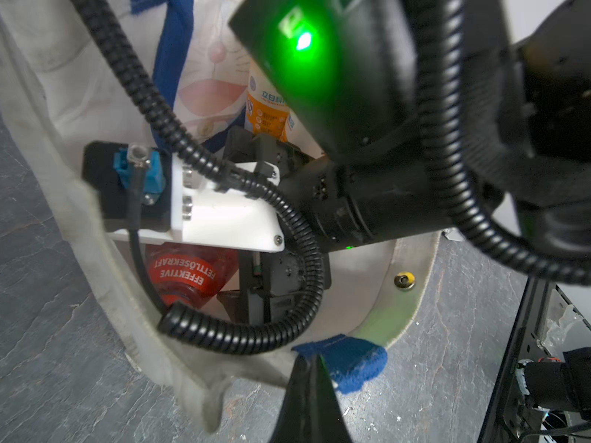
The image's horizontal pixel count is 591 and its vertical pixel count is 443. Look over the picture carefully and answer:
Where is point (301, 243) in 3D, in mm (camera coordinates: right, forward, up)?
(4, 137, -12)

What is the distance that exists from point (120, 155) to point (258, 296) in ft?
0.309

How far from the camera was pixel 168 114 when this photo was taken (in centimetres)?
8.9

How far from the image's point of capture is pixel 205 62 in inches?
8.83

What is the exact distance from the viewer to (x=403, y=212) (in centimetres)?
10.8

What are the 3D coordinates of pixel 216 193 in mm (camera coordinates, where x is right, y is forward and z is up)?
(-38, 124, 12)

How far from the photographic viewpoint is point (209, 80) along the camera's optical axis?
0.240 meters

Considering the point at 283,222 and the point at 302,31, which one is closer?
the point at 302,31

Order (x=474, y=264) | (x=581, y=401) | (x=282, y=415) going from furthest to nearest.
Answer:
(x=474, y=264)
(x=581, y=401)
(x=282, y=415)

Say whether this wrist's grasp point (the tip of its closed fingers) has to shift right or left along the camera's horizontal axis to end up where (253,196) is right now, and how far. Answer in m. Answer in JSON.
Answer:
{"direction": "left", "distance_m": 0.026}

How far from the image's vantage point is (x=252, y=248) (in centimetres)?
13.5

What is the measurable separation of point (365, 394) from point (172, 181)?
0.329 metres

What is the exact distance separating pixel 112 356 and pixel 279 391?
0.169 m

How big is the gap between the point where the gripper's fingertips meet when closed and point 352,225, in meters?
0.062

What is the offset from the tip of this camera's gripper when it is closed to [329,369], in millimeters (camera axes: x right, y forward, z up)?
(10, 13, -9)

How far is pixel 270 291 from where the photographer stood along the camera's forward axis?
0.464 feet

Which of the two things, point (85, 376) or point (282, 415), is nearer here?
point (282, 415)

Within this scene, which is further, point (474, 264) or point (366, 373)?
point (474, 264)

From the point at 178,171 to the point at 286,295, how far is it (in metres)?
0.085

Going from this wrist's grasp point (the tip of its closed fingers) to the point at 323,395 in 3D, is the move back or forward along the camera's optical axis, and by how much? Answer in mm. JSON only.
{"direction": "back", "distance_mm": 24}

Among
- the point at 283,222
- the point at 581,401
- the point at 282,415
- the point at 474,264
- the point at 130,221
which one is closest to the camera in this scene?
the point at 282,415

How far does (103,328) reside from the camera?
0.813ft

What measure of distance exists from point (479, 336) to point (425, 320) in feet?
0.406

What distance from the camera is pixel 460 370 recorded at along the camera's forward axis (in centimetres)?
37.6

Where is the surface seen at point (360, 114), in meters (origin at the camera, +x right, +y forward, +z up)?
(0.021, 0.080, 0.032)

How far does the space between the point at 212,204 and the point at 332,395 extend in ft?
0.300

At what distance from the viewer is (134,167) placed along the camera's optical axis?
0.103 meters
